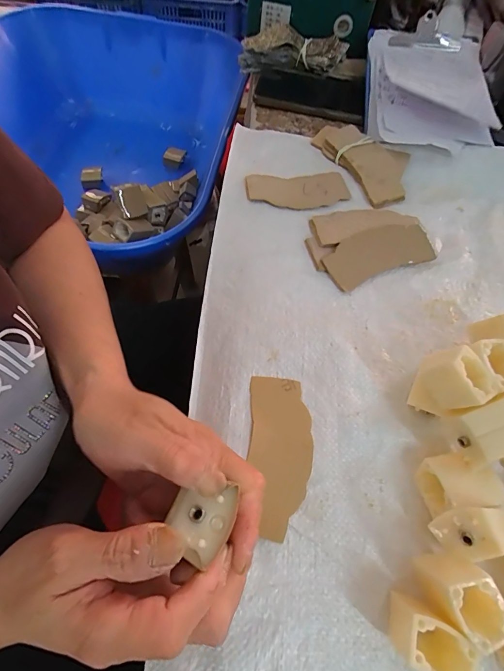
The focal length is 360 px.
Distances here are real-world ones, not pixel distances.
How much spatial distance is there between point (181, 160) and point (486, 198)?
1.883 ft

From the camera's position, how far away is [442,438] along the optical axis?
27.9 cm

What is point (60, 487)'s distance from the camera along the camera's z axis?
0.917 ft

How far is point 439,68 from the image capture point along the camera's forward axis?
1.496ft

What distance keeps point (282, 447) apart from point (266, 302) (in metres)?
0.12

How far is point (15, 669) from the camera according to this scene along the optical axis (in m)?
0.37

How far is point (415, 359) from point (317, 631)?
20.5cm

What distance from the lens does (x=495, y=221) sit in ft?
1.31

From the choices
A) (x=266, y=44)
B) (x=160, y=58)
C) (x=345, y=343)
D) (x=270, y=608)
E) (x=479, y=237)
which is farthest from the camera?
(x=160, y=58)

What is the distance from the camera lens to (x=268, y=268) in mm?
344

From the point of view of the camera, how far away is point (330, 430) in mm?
275

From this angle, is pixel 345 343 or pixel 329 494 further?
pixel 345 343

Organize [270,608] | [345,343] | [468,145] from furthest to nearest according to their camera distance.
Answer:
[468,145]
[345,343]
[270,608]

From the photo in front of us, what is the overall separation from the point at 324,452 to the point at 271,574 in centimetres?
8.6

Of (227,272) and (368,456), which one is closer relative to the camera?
(368,456)

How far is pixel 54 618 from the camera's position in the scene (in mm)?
151

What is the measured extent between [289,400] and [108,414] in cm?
14.1

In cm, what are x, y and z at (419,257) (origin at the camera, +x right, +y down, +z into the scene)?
(16.5, -7.7, 35.8)

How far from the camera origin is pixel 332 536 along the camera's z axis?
0.24 m

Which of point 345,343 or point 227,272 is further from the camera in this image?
point 227,272

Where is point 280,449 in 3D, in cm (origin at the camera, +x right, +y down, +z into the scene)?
(2.1, 8.3, 26.4)

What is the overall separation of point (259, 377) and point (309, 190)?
0.730 ft

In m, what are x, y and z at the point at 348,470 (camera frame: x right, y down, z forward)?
(0.070, 0.098, 0.263)
